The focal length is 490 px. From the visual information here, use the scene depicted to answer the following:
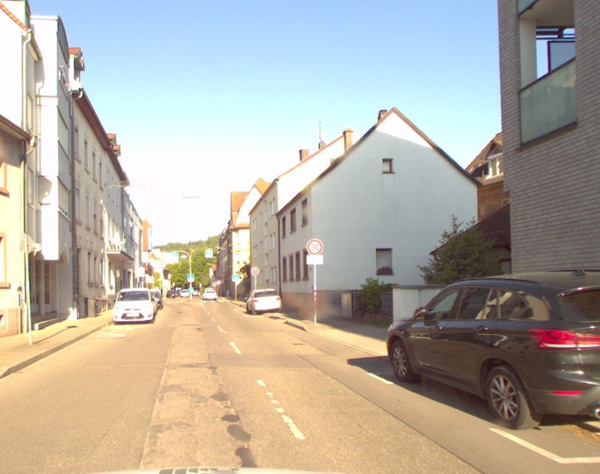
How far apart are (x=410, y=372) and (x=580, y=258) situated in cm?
382

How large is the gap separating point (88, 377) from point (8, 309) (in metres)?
8.41

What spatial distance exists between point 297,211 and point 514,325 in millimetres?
26110

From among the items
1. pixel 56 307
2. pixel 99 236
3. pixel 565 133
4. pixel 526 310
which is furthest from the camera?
pixel 99 236

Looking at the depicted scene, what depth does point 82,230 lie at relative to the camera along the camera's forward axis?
2464 cm

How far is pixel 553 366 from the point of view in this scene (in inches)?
205

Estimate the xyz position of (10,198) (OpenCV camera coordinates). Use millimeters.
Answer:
(-9446, -1312, 14670)

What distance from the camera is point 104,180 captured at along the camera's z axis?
32446mm

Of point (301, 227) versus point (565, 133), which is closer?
point (565, 133)

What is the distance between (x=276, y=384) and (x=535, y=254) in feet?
20.4

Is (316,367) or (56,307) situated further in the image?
(56,307)

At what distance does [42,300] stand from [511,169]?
16.7 metres

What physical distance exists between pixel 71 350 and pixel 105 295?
21509 millimetres

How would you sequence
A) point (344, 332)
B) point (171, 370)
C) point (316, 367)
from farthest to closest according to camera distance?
point (344, 332)
point (316, 367)
point (171, 370)

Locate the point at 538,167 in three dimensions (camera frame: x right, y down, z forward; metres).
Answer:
(4.37, -1.24, 10.93)

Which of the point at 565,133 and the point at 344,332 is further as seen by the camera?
the point at 344,332

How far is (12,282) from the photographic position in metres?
14.4

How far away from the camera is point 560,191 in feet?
34.2

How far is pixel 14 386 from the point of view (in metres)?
6.90

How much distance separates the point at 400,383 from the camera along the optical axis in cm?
800

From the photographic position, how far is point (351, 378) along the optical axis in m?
8.26

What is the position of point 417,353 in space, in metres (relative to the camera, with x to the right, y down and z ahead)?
(1.63, 1.72, 7.72)

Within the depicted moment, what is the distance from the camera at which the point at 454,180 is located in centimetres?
3098
